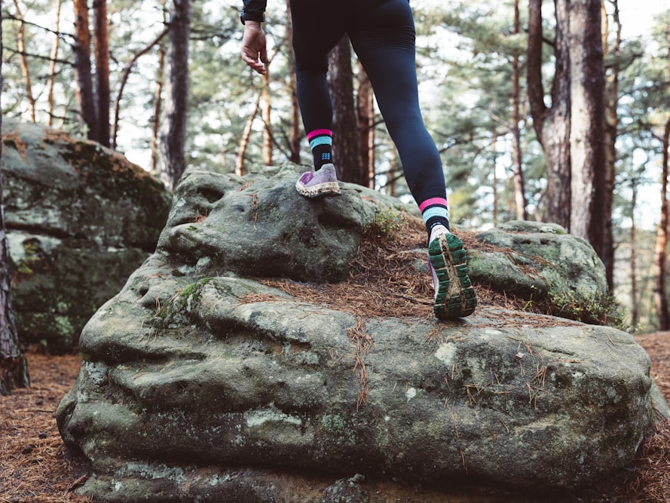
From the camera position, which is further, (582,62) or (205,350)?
(582,62)

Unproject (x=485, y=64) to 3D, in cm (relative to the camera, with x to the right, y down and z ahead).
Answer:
(477, -591, 1527)

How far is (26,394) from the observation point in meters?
3.95

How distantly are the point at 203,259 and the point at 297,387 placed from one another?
1.42 metres

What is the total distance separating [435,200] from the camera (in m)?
2.35

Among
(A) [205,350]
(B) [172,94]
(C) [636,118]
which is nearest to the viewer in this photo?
(A) [205,350]

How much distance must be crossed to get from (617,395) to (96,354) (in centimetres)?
264

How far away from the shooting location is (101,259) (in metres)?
6.10

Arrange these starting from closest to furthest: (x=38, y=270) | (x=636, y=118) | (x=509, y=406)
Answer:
(x=509, y=406)
(x=38, y=270)
(x=636, y=118)

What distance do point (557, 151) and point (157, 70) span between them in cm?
1514

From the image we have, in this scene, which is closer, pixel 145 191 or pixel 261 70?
pixel 261 70

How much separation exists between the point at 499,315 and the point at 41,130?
6193mm

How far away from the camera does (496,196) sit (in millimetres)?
20228

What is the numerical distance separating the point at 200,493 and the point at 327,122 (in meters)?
2.14

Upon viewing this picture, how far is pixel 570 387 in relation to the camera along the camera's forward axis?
6.77 ft

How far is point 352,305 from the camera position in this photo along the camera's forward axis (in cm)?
279

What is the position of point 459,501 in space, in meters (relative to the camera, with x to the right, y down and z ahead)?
(0.52, 1.05, 2.03)

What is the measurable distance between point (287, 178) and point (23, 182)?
3.88 m

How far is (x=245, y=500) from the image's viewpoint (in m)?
2.16

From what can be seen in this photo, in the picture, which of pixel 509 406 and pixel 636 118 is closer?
pixel 509 406

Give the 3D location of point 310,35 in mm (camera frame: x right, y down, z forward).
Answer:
(-138, -1206, 2718)

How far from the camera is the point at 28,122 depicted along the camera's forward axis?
6393 mm

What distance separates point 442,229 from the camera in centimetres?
224
